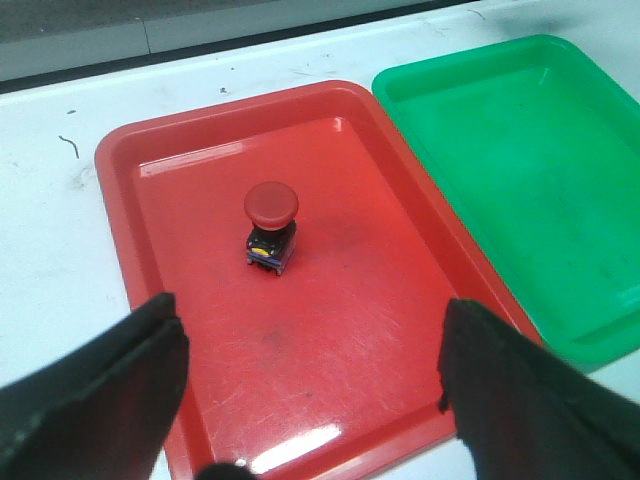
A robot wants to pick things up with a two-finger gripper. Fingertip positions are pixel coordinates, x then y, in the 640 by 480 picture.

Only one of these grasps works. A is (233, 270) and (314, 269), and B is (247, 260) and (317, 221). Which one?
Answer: B

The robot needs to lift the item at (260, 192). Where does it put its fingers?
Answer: [[230, 226], [310, 225]]

